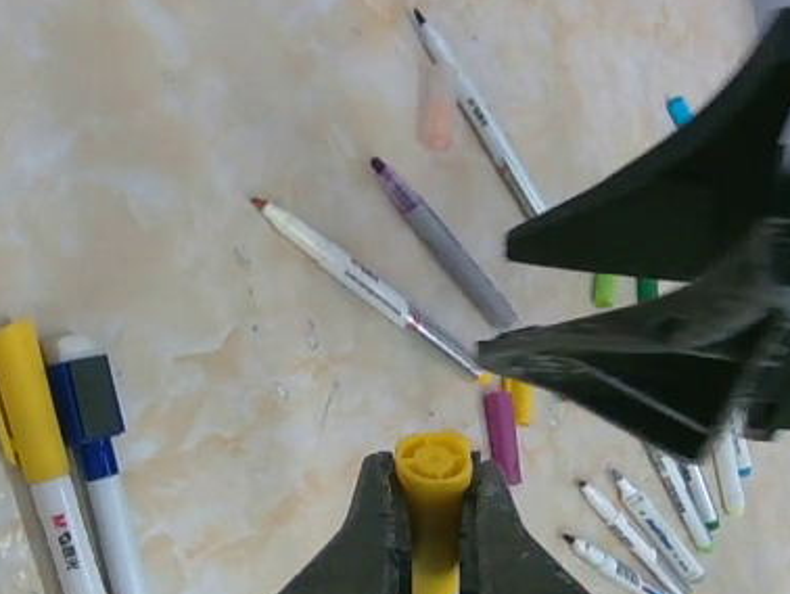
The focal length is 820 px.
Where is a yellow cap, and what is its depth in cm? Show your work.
Location: (7, 354)
Edge pixels: (1, 330), (41, 481)
Apparent span = sqrt((41 - 1)^2 + (481 - 330)^2) = 156 px
Physical span ≈ 4.0 cm
Distance from the camera = focal length * physical span / apparent span = 820 * 4.0 / 156 = 21.0 cm
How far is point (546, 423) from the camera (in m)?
0.403
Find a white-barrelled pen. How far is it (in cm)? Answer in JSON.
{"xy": [617, 572], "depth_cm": 41.9}
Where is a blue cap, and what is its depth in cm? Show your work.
Location: (82, 385)
Edge pixels: (76, 360), (105, 478)
Apparent span = sqrt((105 - 76)^2 + (478 - 360)^2) = 122 px
Physical span ≈ 3.3 cm
Distance from the camera = focal length * physical span / apparent span = 820 * 3.3 / 122 = 22.2 cm
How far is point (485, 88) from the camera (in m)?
0.404
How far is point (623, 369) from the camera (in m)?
0.243
